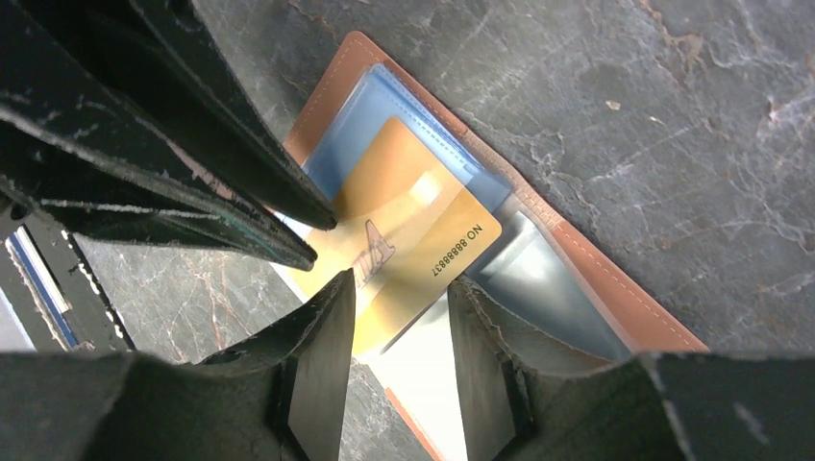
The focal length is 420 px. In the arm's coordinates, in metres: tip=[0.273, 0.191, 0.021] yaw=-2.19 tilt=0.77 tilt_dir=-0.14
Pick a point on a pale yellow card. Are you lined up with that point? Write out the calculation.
Pale yellow card: pixel (414, 230)
Spot straight below the gripper: (403, 276)
Gap right in the image ≈ 0.004 m
Gap up in the image ≈ 0.017 m
Image right, in the arm's axes = (cos(yaw), sin(yaw)) = (cos(-2.19), sin(-2.19)) = (-0.580, -0.814)
Image up, in the arm's axes = (-sin(yaw), cos(yaw)) = (0.814, -0.580)
Move = gap right × image right + gap up × image up = 0.004 × (-0.580, -0.814) + 0.017 × (0.814, -0.580) = (0.012, -0.013) m
Goal = tip + move = (0.273, 0.191) + (0.012, -0.013) = (0.285, 0.178) m
Length of the move = √(0.012² + (-0.013)²) = 0.018 m
Lined up (within 0.02 m)? 0.018 < 0.02, so yes
